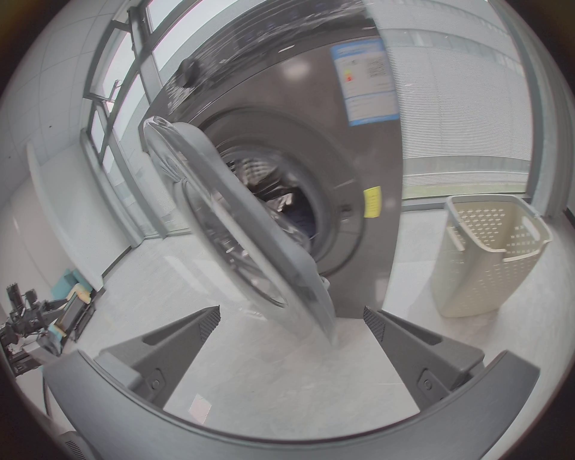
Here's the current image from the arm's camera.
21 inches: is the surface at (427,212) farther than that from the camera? Yes
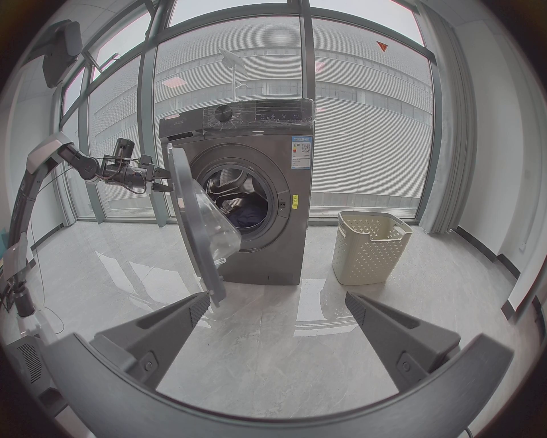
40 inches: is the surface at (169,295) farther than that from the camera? No
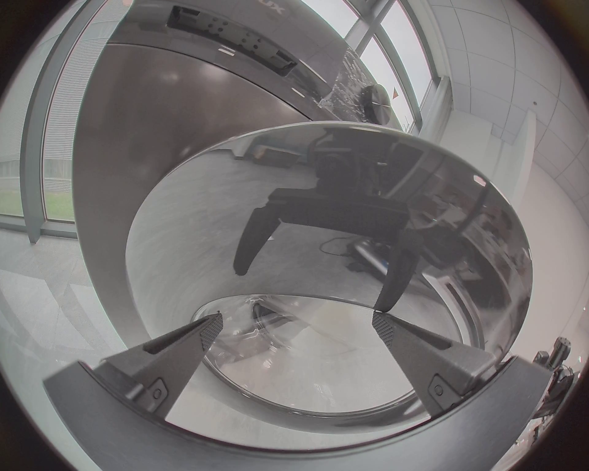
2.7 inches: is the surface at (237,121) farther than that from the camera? Yes
